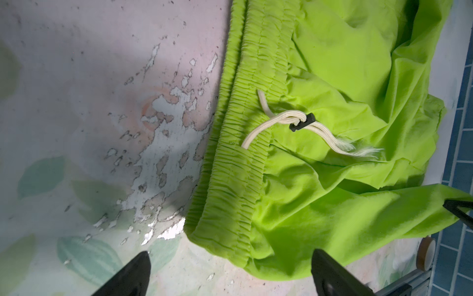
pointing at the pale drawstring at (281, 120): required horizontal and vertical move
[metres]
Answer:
0.046 right / 0.053 up
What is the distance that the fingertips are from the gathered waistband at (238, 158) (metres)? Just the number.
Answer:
0.064
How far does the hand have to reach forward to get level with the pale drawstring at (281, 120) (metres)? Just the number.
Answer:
0.079
